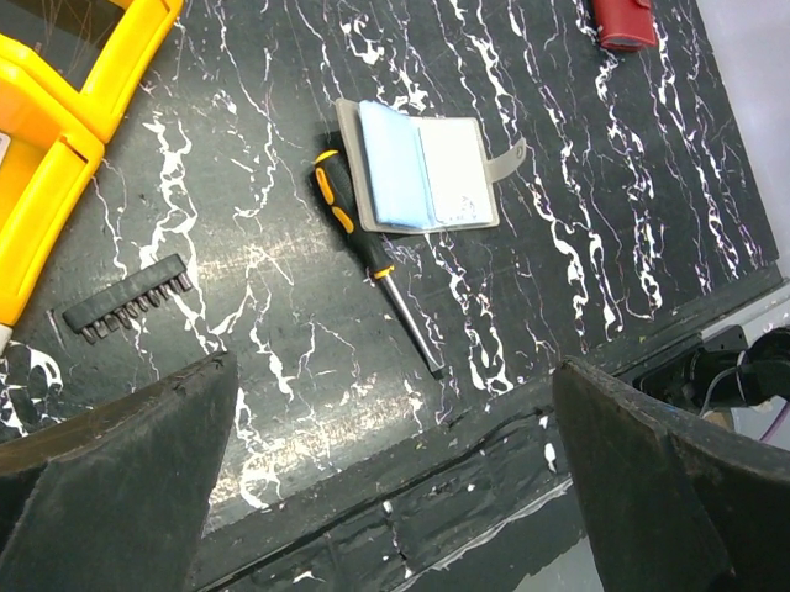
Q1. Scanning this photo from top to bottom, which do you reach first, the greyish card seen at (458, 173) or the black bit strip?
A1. The greyish card.

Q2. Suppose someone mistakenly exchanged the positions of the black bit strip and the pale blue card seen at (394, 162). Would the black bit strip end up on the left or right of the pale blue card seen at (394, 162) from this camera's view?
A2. Right.

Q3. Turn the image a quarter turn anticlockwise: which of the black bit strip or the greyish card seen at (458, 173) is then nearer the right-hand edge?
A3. The black bit strip.

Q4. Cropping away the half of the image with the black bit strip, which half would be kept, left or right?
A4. Right.

